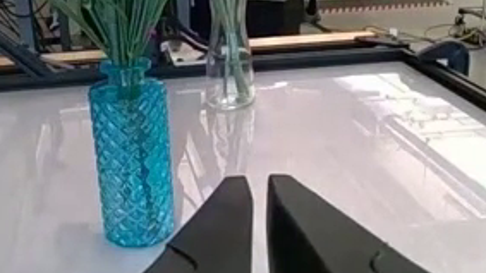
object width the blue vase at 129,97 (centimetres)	5.1
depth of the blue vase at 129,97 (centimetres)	37.6
